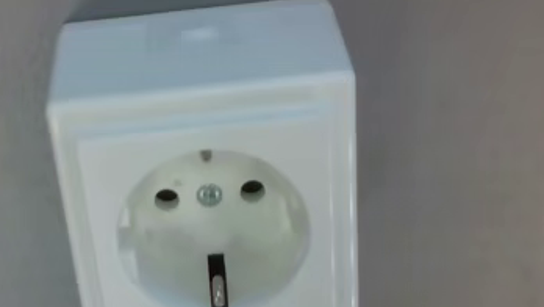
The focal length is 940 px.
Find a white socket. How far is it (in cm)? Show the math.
Pixel: (205, 122)
Endpoints: (61, 186), (354, 160)
Apparent size = sqrt((354 - 61)**2 + (186 - 160)**2) = 294 px
Physical size ~ 5.9 cm
Distance = focal length * physical size / apparent size = 940 * 5.9 / 294 = 18.9 cm
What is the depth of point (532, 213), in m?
0.251
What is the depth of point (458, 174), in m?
0.245
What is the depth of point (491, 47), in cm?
22.9
